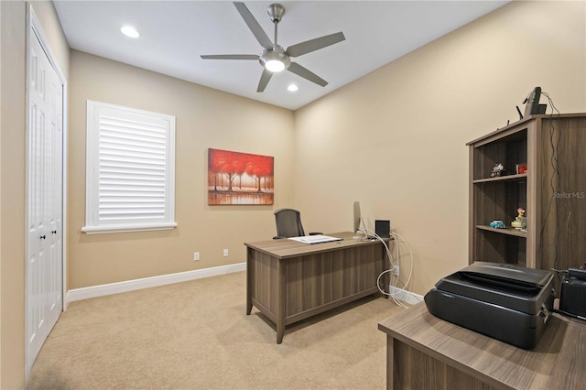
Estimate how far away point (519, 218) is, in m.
1.86
